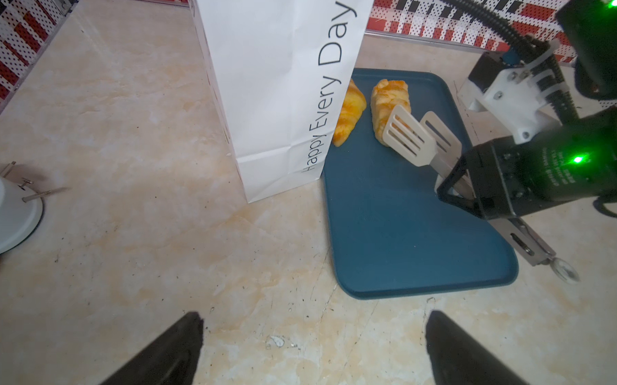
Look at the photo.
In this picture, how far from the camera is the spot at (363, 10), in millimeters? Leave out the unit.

154

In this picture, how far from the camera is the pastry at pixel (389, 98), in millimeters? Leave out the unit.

363

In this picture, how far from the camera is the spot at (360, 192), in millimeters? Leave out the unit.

347

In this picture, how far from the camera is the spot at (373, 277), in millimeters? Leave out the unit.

302

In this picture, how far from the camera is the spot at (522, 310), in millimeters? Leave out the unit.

308

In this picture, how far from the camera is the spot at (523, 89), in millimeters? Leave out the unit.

204

